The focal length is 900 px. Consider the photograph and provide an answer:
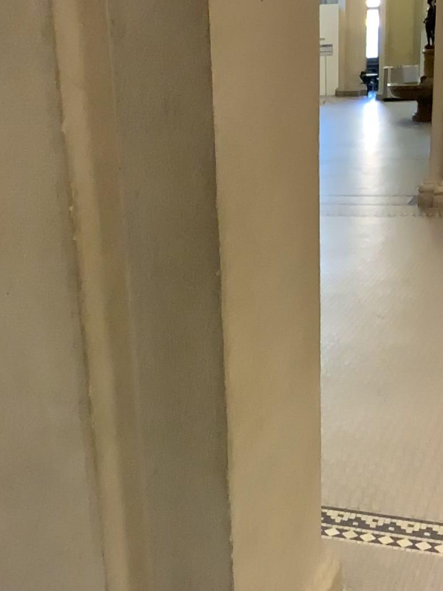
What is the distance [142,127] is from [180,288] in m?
0.29

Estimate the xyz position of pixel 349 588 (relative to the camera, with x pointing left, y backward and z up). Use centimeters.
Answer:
(-39, -268, -89)

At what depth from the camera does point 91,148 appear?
1552 mm

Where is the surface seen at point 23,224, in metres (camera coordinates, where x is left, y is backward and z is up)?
(0.32, -1.47, 0.11)

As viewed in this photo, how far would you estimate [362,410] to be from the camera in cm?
400

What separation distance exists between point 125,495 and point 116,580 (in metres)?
0.16

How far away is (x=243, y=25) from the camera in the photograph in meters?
1.63

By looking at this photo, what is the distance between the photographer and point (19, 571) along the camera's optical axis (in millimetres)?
1679

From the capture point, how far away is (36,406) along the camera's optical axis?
5.10ft

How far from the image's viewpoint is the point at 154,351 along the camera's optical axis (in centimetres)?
164

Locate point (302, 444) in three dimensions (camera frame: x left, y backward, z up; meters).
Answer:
(-0.20, -2.14, -0.36)

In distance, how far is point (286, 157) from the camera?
1923mm

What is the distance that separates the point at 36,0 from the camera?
137 cm

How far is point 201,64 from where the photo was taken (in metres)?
1.54
